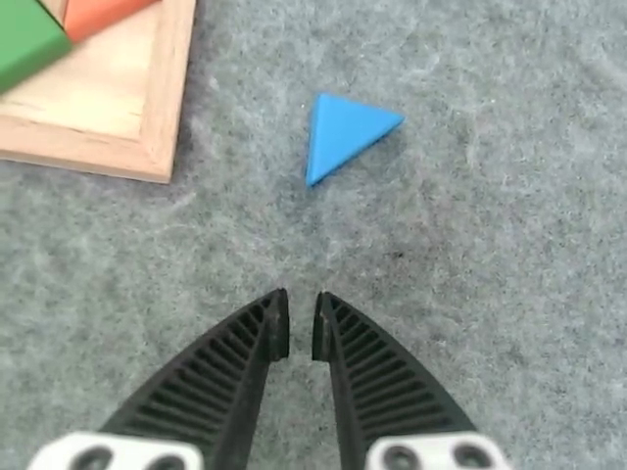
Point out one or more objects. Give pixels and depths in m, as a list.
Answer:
- light blue triangle [343, 132]: 0.166 m

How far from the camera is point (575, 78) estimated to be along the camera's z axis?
21.7 cm

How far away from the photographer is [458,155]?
188 millimetres

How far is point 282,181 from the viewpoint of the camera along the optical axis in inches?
6.45

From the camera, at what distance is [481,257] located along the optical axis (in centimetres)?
18.5

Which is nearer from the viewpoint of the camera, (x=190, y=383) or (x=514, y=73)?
(x=190, y=383)

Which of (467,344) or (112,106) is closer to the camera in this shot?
(112,106)

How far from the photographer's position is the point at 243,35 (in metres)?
0.17

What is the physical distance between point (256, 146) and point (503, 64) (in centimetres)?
12.3

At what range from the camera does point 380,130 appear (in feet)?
0.56

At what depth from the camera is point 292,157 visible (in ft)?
0.55

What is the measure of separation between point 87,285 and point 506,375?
0.525ft

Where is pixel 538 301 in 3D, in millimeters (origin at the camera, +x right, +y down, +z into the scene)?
(98, 30, 191)

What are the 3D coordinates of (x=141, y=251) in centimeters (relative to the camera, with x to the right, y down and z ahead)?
(-5.5, 0.7, 14.6)

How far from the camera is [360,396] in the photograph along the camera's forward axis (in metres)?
0.09

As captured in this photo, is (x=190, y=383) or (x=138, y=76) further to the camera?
(x=138, y=76)

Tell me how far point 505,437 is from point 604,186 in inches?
4.95

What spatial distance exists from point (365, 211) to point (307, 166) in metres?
0.03
